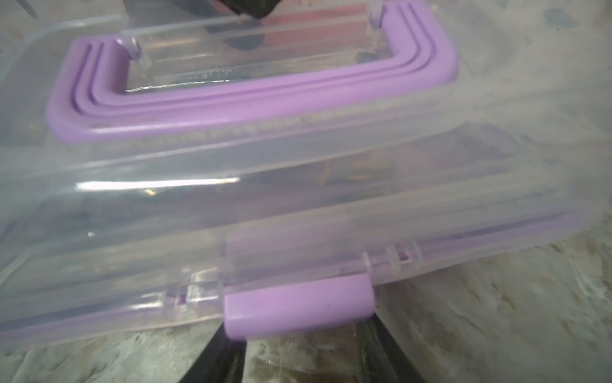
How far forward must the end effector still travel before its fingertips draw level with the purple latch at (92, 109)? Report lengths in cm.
0.8 centimeters
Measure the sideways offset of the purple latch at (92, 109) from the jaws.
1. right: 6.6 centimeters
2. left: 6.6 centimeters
2.
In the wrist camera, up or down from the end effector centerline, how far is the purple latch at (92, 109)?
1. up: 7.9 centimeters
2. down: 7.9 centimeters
1.
